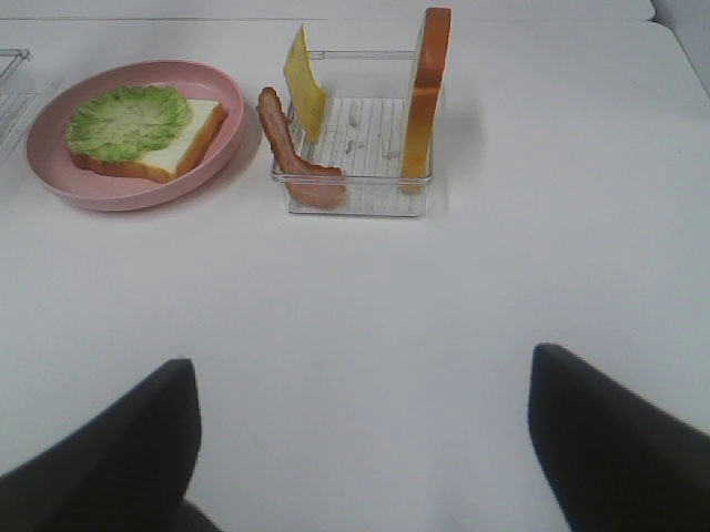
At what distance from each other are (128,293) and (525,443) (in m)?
0.309

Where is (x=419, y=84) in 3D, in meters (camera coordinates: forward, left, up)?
(0.420, -0.049, 0.121)

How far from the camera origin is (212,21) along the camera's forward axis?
0.708 m

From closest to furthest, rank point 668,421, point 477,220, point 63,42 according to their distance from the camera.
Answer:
point 668,421, point 477,220, point 63,42

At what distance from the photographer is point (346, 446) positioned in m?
0.351

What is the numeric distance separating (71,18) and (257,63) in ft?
0.925

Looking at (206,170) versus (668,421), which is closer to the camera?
(668,421)

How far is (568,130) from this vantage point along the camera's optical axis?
54.3cm

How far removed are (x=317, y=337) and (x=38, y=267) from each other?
0.243 meters

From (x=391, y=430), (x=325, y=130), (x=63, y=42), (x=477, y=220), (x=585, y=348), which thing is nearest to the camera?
(x=391, y=430)

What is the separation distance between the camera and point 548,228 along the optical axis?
461 mm

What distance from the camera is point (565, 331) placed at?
39.7 cm

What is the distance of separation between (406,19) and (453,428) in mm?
520

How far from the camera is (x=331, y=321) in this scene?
411mm

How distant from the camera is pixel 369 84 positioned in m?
0.585

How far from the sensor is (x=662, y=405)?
359mm

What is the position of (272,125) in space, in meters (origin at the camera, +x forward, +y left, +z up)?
(0.447, 0.066, 0.096)

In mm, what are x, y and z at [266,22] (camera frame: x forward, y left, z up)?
(699, 110, 279)

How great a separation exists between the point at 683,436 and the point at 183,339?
37.1cm

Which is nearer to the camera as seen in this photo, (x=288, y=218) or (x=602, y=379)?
(x=602, y=379)

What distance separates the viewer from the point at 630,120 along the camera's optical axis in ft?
1.795

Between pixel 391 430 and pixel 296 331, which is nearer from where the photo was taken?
pixel 391 430
